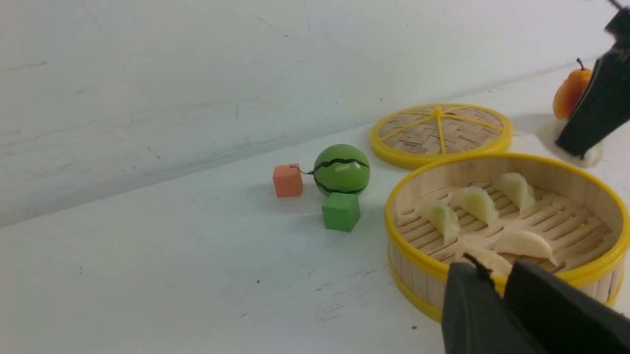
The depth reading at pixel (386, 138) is 69.4 centimetres.
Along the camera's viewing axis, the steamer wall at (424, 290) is 39.8 centimetres out.
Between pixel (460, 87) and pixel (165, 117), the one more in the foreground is pixel (165, 117).
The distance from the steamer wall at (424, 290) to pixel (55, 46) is 57.4 centimetres.
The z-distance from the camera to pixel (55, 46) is 61.0 centimetres.
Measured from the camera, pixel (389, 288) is 44.6 centimetres away.
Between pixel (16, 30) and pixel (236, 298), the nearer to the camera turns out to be pixel (236, 298).
